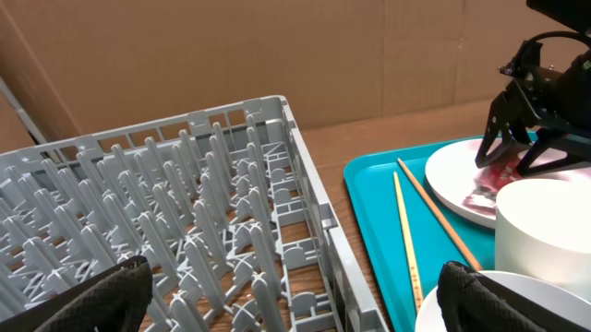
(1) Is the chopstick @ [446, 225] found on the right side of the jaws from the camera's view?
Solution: Yes
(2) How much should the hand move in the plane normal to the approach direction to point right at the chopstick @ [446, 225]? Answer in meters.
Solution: 0.161 m to the right, 0.125 m down
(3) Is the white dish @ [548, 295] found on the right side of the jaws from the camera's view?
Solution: Yes
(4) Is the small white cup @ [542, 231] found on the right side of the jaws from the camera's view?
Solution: Yes
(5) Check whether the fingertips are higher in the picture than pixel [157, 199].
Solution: No
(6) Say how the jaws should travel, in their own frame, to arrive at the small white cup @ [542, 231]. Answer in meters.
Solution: 0.161 m to the right, 0.051 m down, 0.085 m forward
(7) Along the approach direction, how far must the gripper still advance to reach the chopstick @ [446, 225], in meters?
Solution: 0.189 m
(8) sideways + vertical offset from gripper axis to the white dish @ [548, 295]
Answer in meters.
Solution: 0.167 m to the right, 0.090 m down
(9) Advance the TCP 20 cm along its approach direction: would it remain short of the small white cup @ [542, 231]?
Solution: No
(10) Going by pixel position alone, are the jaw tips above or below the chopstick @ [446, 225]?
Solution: Below
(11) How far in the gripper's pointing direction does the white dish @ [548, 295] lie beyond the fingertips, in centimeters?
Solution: 6.8 cm
